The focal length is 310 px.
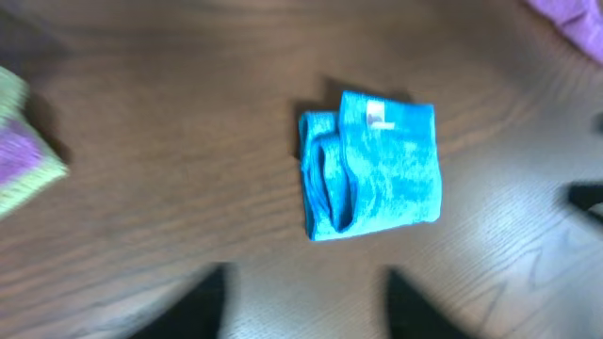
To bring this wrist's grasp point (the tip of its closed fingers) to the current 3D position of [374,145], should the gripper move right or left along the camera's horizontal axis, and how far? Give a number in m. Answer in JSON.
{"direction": "right", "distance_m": 0.065}

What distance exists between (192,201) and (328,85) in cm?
17.6

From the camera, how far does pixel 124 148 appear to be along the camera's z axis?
241 millimetres

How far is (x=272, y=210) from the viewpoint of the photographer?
11.17 inches

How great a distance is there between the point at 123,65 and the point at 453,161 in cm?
36.4

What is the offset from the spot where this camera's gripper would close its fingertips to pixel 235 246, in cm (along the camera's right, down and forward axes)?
(-5.9, 3.3, 17.3)

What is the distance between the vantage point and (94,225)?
0.23 meters

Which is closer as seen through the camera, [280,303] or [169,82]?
[169,82]

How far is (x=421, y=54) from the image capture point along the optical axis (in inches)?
14.66

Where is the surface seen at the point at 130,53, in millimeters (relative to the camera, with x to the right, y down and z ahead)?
(-142, -96, 248)

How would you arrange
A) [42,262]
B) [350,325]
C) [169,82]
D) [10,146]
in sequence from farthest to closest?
[350,325]
[169,82]
[42,262]
[10,146]

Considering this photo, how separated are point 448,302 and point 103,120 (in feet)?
1.31

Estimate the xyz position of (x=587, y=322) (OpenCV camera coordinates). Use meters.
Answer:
(0.428, 0.230, 0.458)

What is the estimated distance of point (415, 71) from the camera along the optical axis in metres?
0.37

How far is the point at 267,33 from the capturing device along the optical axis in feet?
0.97

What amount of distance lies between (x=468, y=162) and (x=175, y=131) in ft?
1.13

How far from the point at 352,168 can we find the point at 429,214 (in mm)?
108

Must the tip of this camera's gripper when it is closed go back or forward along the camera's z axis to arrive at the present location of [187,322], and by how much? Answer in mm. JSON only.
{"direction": "back", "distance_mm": 36}

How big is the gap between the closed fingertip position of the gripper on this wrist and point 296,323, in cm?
21.8

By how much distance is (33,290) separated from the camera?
0.21m

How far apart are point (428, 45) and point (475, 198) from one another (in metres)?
0.20

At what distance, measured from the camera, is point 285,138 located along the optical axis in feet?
0.96

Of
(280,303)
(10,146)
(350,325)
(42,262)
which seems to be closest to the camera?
(10,146)

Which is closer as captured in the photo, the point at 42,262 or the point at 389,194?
the point at 42,262

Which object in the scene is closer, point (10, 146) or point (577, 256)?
point (10, 146)

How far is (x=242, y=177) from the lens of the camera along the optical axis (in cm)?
27.6

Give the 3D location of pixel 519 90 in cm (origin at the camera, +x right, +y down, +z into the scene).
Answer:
(31.4, -11.5, 44.1)
